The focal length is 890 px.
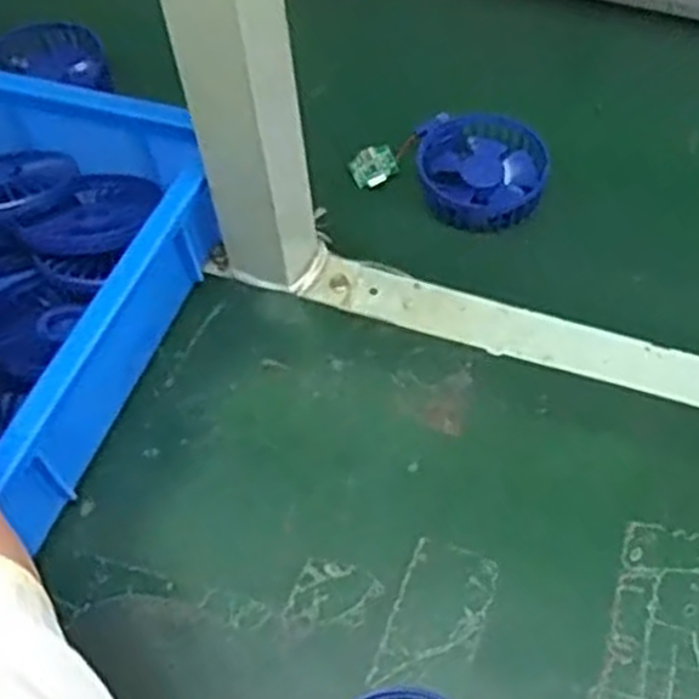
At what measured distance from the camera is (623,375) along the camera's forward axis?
0.50 metres

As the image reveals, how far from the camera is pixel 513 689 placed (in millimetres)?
407

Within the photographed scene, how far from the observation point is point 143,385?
52.2 centimetres

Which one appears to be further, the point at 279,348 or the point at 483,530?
the point at 279,348

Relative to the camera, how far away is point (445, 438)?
0.48m

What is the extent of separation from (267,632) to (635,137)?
16.84 inches

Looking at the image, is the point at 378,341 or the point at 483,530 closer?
the point at 483,530

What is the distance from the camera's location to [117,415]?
1.656 ft

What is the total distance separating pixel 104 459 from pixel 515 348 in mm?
235

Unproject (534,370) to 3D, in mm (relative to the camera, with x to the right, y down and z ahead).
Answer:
(108, 13, 503)

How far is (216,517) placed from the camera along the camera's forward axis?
475 mm

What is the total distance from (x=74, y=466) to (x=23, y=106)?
0.758 feet

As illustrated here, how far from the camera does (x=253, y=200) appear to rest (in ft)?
1.61

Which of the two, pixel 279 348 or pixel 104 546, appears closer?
pixel 104 546

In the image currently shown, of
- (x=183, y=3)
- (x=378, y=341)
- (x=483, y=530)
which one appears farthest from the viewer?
(x=378, y=341)

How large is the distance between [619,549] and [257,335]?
239 mm

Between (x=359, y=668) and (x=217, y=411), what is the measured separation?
16.3 centimetres

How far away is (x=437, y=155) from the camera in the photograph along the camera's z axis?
61.6cm

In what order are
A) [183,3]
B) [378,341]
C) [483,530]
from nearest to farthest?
1. [183,3]
2. [483,530]
3. [378,341]

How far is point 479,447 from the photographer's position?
0.48m

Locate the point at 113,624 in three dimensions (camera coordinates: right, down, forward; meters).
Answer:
(-0.109, 0.131, 0.440)

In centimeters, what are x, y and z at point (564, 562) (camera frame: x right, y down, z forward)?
(11.0, 10.9, 43.9)

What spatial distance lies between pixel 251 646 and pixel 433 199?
31.1cm
